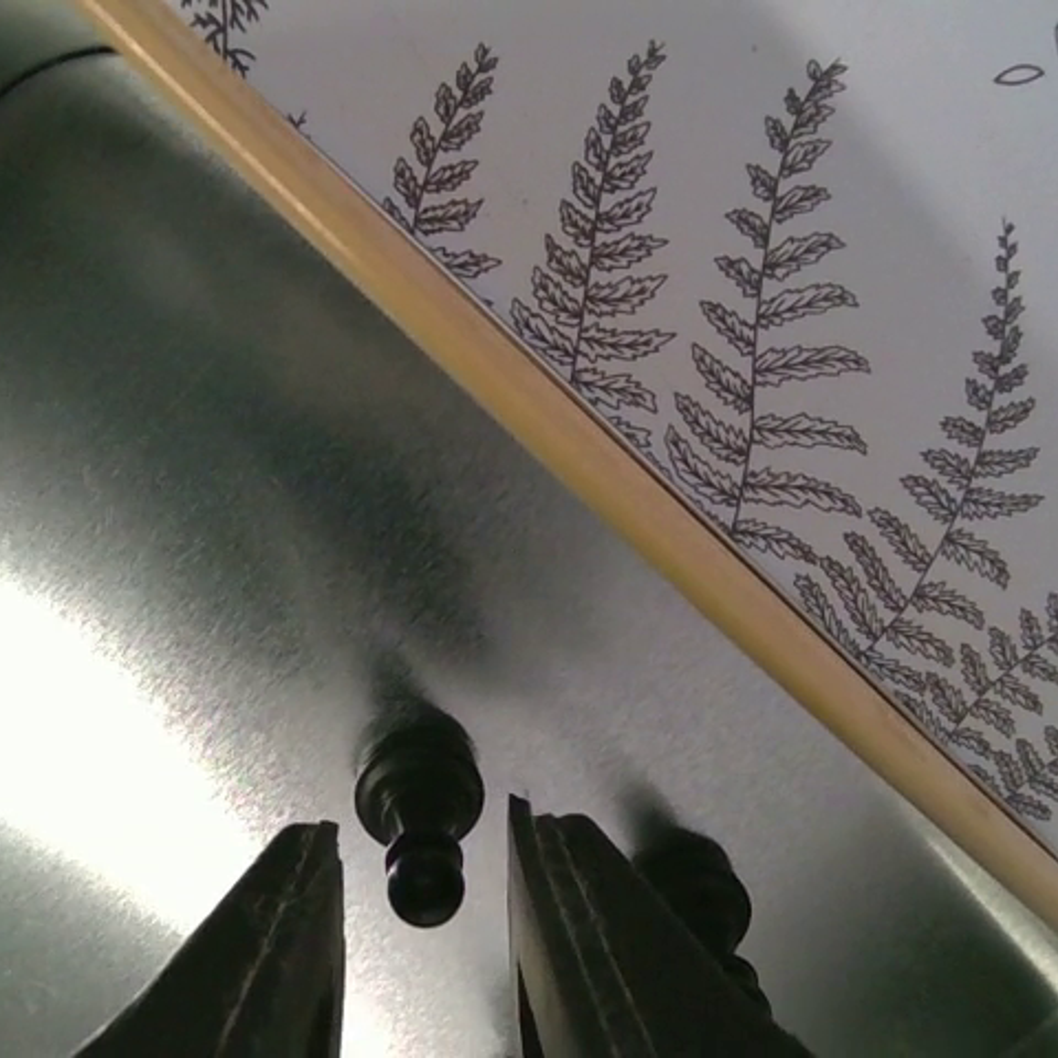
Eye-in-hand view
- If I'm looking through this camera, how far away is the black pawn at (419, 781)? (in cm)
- Around 11.1cm.
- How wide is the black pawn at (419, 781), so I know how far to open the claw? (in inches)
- Something like 0.5in.
